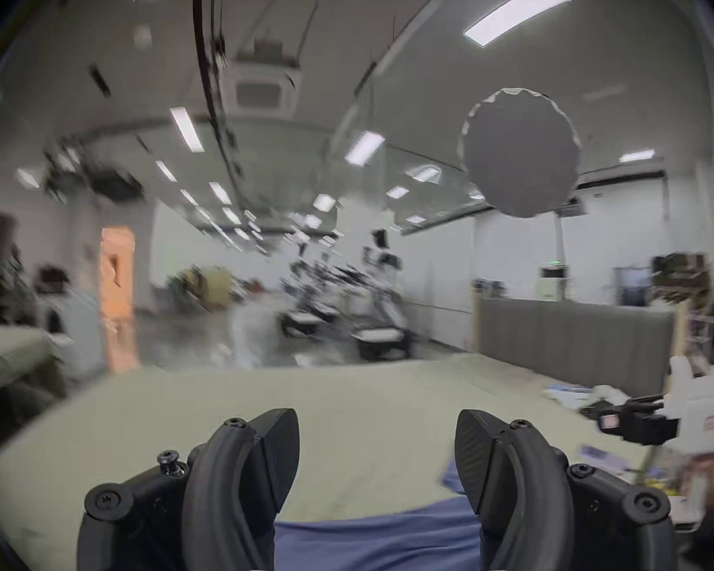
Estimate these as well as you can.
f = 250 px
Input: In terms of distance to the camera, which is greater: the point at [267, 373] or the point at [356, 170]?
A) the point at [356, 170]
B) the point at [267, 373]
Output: A
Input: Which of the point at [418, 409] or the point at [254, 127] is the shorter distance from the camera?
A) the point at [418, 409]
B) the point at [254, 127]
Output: A
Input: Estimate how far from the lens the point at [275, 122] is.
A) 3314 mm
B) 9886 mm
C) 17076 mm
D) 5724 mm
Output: D
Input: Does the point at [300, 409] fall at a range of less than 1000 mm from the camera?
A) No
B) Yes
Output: B
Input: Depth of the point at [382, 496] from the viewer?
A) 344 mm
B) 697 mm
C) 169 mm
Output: A
